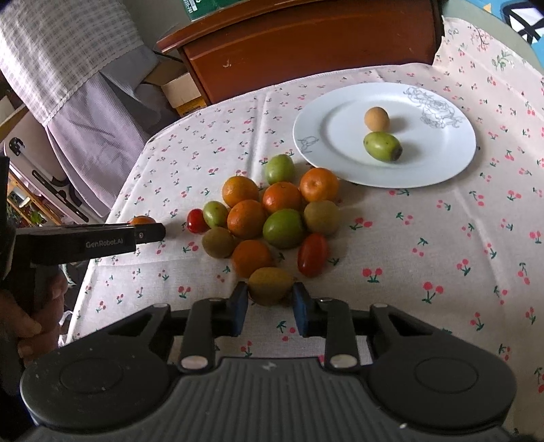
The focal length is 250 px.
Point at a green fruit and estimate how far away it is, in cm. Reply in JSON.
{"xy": [382, 146], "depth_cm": 19.6}
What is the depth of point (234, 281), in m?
0.197
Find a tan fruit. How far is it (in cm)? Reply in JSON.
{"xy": [376, 118], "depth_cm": 22.6}
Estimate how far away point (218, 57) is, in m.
0.352
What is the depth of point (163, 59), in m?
0.626
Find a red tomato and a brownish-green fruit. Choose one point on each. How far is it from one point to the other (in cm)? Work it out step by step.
Red tomato: pixel (313, 253), depth: about 17.0 cm
Brownish-green fruit: pixel (270, 285), depth: about 14.2 cm
Offset in the image plane: about 3.3 cm
Depth offset = 17.0 - 14.2 = 2.8 cm
Straight-line distance = sqrt(offset in the image plane^2 + depth offset^2) = sqrt(3.3^2 + 2.8^2) = 4.3 cm
